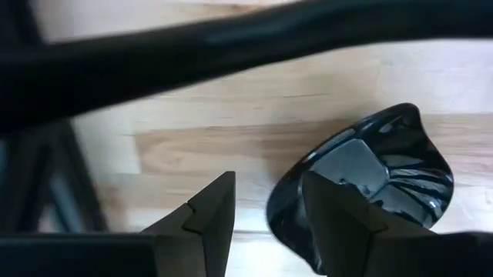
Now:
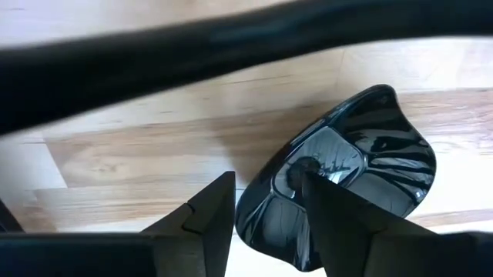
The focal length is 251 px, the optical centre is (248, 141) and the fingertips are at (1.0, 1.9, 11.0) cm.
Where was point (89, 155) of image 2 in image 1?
[163, 149]
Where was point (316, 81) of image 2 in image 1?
[352, 99]
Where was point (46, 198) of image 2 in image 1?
[123, 181]
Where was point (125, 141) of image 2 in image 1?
[190, 139]
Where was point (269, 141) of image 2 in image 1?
[305, 149]
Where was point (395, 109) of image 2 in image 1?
[418, 127]
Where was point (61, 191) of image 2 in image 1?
[135, 177]
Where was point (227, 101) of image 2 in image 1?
[275, 112]
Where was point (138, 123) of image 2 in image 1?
[203, 125]
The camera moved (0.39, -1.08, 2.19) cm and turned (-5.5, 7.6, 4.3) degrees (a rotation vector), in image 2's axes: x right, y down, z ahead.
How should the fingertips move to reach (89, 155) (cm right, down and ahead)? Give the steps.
Match in image 1: (163, 149)
Lens distortion: small
With the camera's turn undone = (163, 149) rotated by (5.5, -7.6, -4.3) degrees = (124, 133)
Parallax in x = 124 - 89 = 35 px
Pixels from centre = 124 - 248 = -124 px
Depth = (focal length * move right - pixels from centre * move ahead) / parallax = (251 * 0.39 - (-124) * 2.19) / 35 = (97.89 - (-271.56)) / 35 = 369.45 / 35 = 10.6 cm
Right of the camera = (x - centre x) * depth / focal length = (89 - 248) * 10.6 / 251 = -6.7 cm
Down from the camera = (y - centre y) * depth / focal length = (155 - 141) * 10.6 / 251 = 0.6 cm
Offset = (right, down, depth) - fingertips = (-6.7, 0.6, 10.6) - (1.0, 1.9, 11.0) = (-7.7, -1.3, -0.4) cm
Would closing now pinch that exact spot? no
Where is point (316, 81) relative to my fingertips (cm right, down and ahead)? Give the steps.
Match in image 1: (352, 99)
Lens distortion: small
With the camera's turn undone = (352, 99) rotated by (5.5, -7.6, -4.3) degrees = (312, 70)
Parallax in y = 70 - 81 = -11 px
Pixels from centre = 70 - 141 = -71 px
Depth = (focal length * move down - pixels from centre * move ahead) / parallax = (251 * (-1.08) - (-71) * 2.19) / (-11) = (-271.08 - (-155.49)) / (-11) = -115.59 / (-11) = 10.5 cm
Right of the camera = (x - centre x) * depth / focal length = (316 - 248) * 10.5 / 251 = 2.8 cm
Down from the camera = (y - centre y) * depth / focal length = (81 - 141) * 10.5 / 251 = -2.5 cm
Offset = (right, down, depth) - fingertips = (2.8, -2.5, 10.5) - (1.0, 1.9, 11.0) = (1.8, -4.4, -0.5) cm
Would closing now pinch that exact spot? no
